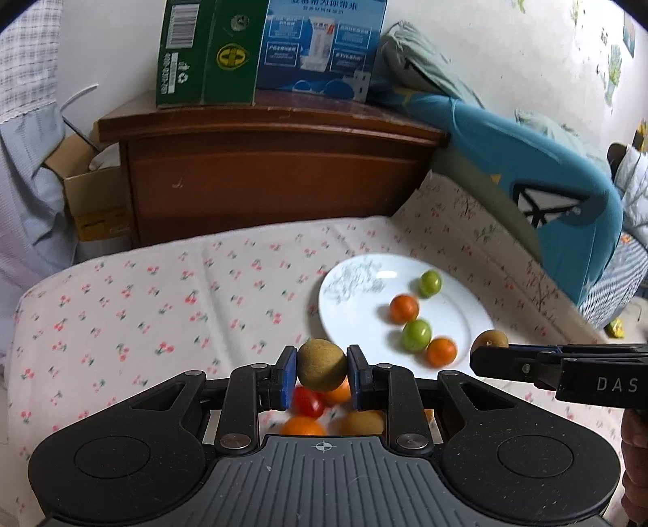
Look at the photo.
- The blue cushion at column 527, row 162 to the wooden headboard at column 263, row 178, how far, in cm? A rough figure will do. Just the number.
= 35
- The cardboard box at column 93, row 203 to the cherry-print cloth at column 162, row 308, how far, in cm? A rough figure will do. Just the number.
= 31
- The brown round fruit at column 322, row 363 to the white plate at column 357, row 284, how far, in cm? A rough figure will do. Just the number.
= 21
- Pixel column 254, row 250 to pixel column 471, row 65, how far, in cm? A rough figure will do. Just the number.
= 95
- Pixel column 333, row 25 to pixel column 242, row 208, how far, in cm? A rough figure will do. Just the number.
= 41
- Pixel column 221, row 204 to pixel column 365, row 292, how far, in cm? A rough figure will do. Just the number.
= 22
